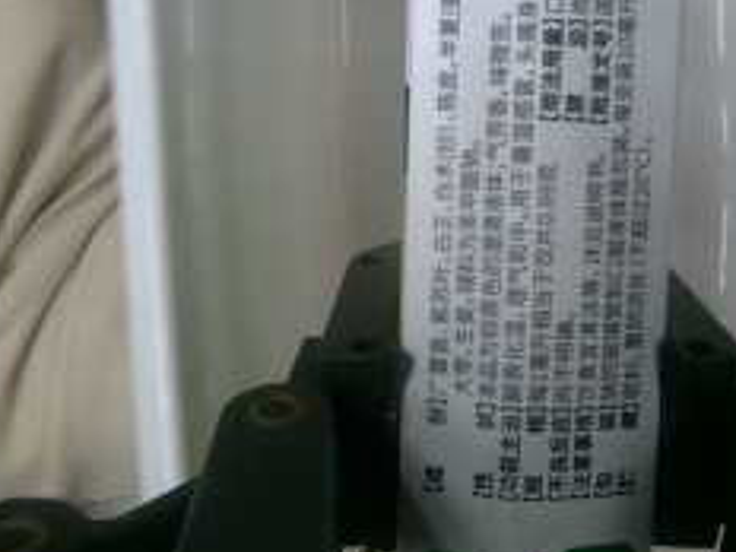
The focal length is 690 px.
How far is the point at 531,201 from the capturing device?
76 mm

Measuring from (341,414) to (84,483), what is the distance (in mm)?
277

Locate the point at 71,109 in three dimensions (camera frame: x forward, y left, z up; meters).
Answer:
(0.296, 0.121, 0.069)

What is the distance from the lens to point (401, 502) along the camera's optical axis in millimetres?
82

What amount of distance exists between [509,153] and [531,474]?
0.120ft

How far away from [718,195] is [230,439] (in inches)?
8.00

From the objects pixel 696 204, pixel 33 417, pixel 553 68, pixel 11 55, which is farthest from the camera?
pixel 33 417

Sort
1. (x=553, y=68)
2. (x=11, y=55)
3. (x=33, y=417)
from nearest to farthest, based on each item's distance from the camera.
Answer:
(x=553, y=68) < (x=11, y=55) < (x=33, y=417)

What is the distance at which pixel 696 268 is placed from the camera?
0.732 feet

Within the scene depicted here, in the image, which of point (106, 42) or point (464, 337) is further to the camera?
point (106, 42)

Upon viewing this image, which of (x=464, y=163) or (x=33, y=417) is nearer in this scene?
(x=464, y=163)

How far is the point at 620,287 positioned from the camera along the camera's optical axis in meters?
0.076

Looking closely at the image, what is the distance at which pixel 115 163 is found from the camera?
0.309 m

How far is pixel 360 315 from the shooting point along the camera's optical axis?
0.293 ft

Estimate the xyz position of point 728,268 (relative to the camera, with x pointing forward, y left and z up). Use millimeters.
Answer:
(222, -121, 3)

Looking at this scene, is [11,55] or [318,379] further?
[11,55]

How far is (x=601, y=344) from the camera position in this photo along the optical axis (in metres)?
0.077

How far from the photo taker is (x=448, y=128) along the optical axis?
77mm

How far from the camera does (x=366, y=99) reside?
0.777 ft

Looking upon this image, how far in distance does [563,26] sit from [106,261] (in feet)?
0.872

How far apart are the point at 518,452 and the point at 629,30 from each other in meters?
0.049

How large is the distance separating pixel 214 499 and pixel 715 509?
0.057 metres

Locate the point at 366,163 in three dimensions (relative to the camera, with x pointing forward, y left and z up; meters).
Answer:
(0.239, 0.000, 0.039)
